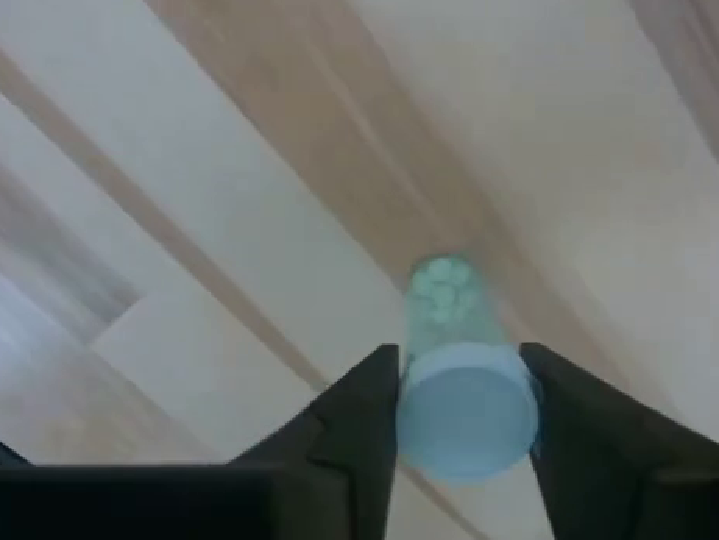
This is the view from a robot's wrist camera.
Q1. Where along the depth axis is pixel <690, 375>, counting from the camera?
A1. 15.5 cm

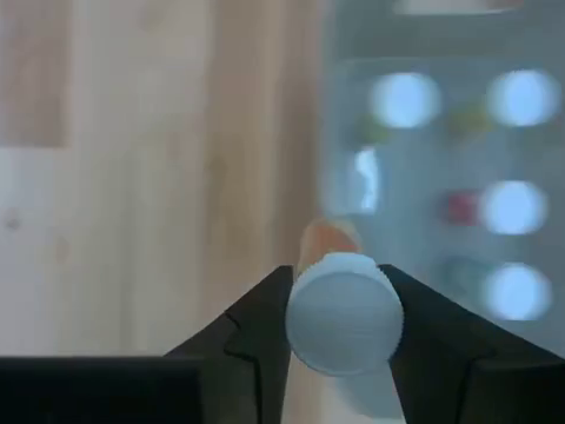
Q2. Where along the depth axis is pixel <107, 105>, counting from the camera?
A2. 24.8 cm

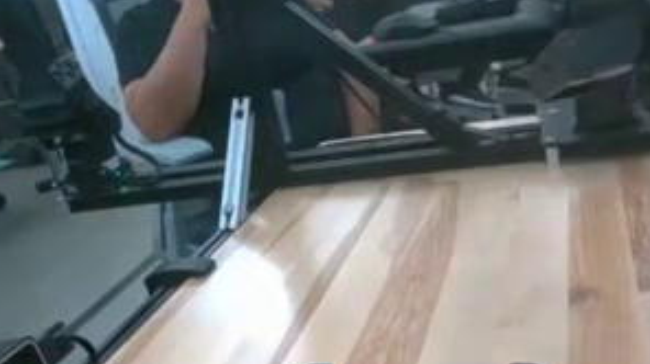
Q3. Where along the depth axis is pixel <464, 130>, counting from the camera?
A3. 74.8 cm

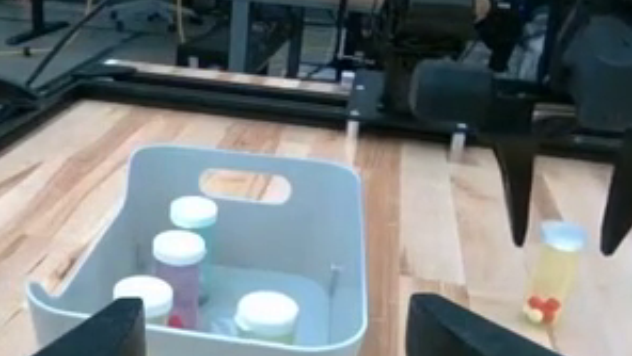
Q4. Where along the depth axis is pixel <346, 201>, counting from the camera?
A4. 43.9 cm

